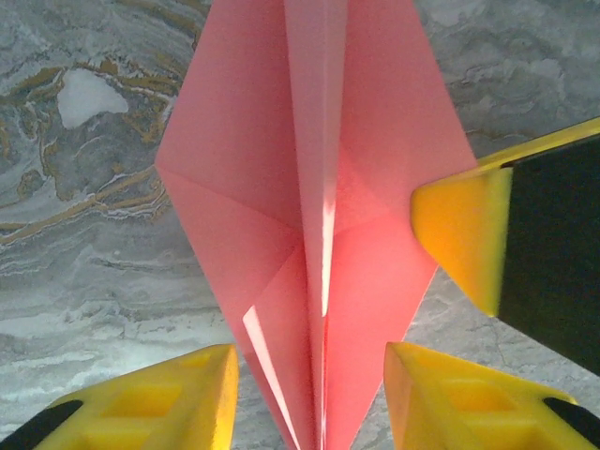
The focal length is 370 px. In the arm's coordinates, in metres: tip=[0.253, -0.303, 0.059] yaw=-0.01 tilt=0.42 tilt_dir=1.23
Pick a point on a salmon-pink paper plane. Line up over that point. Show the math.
Salmon-pink paper plane: at (288, 192)
Spot straight below the gripper: (298, 330)
Gap right in the picture ~ -0.002 m
Gap up in the picture ~ 0.045 m
Picture right, in the arm's axes = (cos(yaw), sin(yaw)) = (cos(-0.01), sin(-0.01)) = (1.000, -0.010)
Picture up, in the arm's axes = (-sin(yaw), cos(yaw)) = (0.010, 1.000)
Move = gap right * picture right + gap up * picture up = -0.002 * (1.000, -0.010) + 0.045 * (0.010, 1.000) = (-0.002, 0.045) m
Goal = tip + move = (0.253, -0.303) + (-0.002, 0.045) = (0.251, -0.258) m
Distance to move = sqrt((-0.002)**2 + 0.045**2) = 0.045 m
Lined up already (within 0.02 m)? 0.045 >= 0.02, so no
